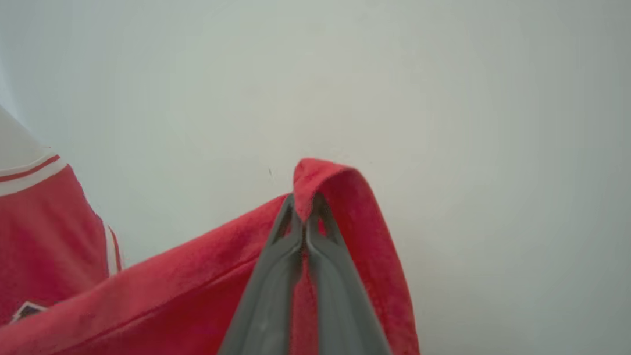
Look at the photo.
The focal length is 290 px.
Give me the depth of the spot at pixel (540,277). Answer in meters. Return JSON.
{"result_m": 0.328}
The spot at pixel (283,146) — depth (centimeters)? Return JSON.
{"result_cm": 47.0}
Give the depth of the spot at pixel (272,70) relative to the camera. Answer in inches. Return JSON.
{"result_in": 17.8}
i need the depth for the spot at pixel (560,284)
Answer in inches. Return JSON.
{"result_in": 12.6}
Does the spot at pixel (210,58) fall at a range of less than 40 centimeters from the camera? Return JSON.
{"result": false}
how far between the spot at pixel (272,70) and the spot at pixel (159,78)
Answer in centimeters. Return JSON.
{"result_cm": 27.9}
